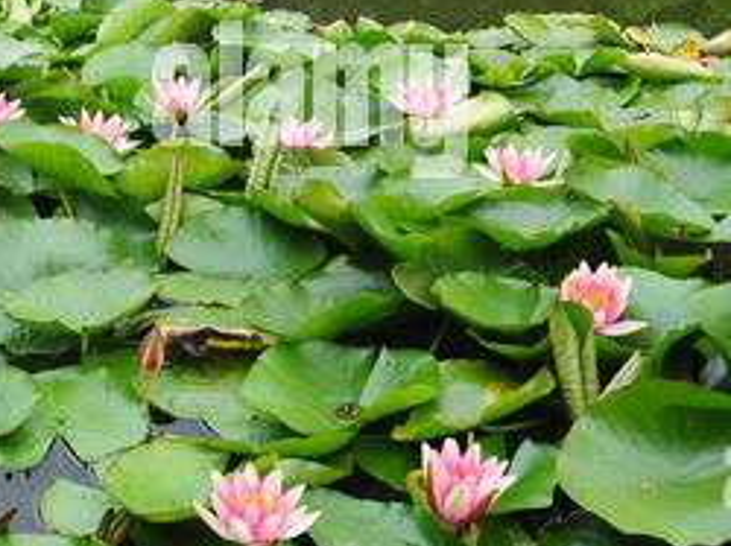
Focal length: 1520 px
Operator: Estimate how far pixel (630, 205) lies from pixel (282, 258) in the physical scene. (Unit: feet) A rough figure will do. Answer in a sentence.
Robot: They're about 1 ft apart.
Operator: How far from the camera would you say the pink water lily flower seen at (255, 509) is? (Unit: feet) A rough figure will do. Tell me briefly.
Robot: 5 ft from the camera.
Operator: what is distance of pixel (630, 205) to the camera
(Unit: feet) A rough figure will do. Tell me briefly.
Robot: Somewhere near 5 ft.
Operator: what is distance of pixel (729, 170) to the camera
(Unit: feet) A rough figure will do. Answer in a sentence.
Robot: It's 5 ft away.
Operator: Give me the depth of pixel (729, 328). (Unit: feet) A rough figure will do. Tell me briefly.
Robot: Maybe 5 ft.
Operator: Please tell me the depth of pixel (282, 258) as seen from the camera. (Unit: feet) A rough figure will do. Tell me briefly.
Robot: 5 ft.
